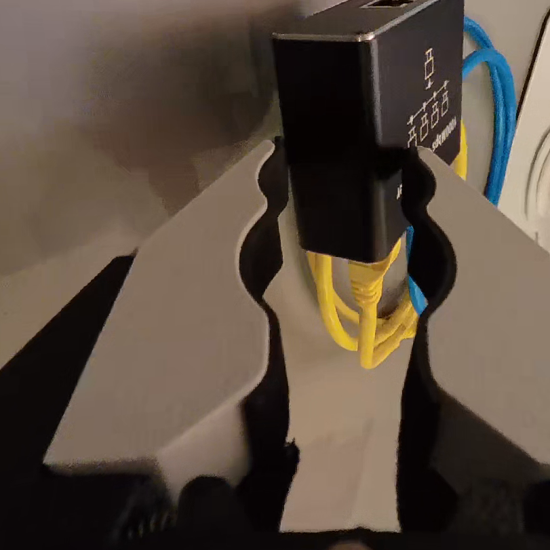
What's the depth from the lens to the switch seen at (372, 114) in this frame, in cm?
12.8 centimetres
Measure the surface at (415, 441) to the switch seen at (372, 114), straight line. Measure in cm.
24.5 centimetres
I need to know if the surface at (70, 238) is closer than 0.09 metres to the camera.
no
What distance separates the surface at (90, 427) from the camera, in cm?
7.3 centimetres
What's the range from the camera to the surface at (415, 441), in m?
0.324 metres
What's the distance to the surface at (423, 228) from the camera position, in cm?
10.2 centimetres
